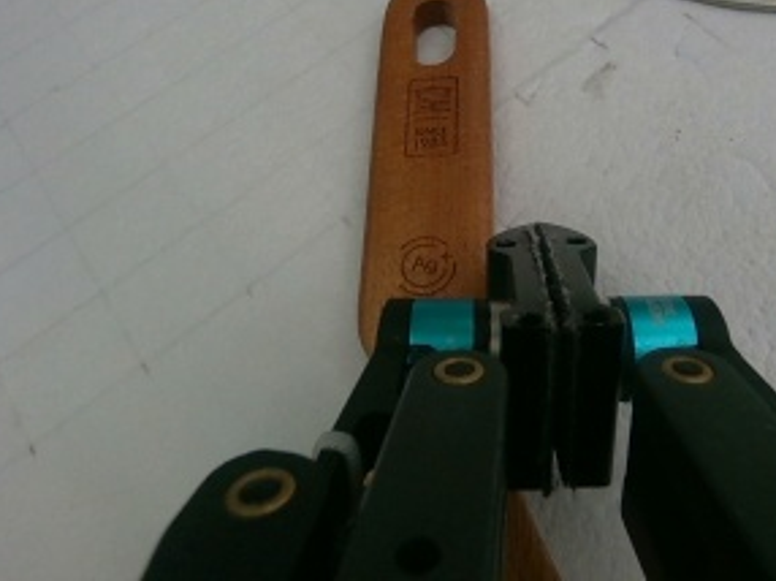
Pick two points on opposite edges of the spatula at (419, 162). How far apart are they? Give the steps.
Actual span ~ 2.3 cm
Edges: (373, 159), (489, 169)
Span in pixels = sqrt((489 - 373)**2 + (169 - 159)**2) = 116 px
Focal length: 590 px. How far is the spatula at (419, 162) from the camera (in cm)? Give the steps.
Depth = focal length * actual span / span in pixels = 590 * 2.3 / 116 = 11.7 cm
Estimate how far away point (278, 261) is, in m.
0.121
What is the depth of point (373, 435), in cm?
6.7
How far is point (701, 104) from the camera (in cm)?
12.9
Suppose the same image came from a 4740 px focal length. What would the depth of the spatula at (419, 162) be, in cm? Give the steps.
Depth = focal length * actual span / span in pixels = 4740 * 2.3 / 116 = 94.0 cm
